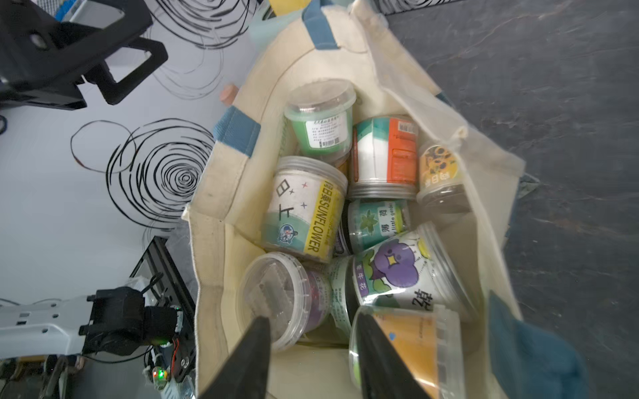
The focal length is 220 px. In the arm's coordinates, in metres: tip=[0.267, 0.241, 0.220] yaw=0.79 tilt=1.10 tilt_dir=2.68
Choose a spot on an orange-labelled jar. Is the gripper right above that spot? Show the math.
Orange-labelled jar: at (412, 342)
Going straight down, the gripper lands at: (411, 337)
Gap right in the image ≈ 0.024 m
Gap up in the image ≈ -0.004 m
Image right, in the arm's axes = (cos(yaw), sin(yaw)) = (cos(0.79), sin(0.79)) = (0.704, 0.710)
Image up, in the arm's axes = (-sin(yaw), cos(yaw)) = (-0.710, 0.704)
Move = gap right × image right + gap up × image up = 0.024 × (0.704, 0.710) + (-0.004) × (-0.710, 0.704) = (0.020, 0.014) m
Goal = tip + move = (0.267, 0.241) + (0.020, 0.014) = (0.287, 0.255) m
Distance to move = √(0.020² + 0.014²) = 0.024 m
Lined up (within 0.02 m)? 0.024 ≥ 0.02, so no
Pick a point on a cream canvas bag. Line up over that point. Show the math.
Cream canvas bag: at (221, 241)
Going straight down, the gripper lands at: (411, 337)
Gap right in the image ≈ -0.100 m
Gap up in the image ≈ 0.060 m
Image right, in the arm's axes = (cos(yaw), sin(yaw)) = (cos(0.79), sin(0.79)) = (0.704, 0.710)
Image up, in the arm's axes = (-sin(yaw), cos(yaw)) = (-0.710, 0.704)
Move = gap right × image right + gap up × image up = -0.100 × (0.704, 0.710) + 0.060 × (-0.710, 0.704) = (-0.113, -0.029) m
Goal = tip + move = (0.267, 0.241) + (-0.113, -0.029) = (0.154, 0.212) m
Distance to move = √((-0.113)² + (-0.029)²) = 0.117 m
Already lined up (within 0.02 m)? 0.117 ≥ 0.02, so no
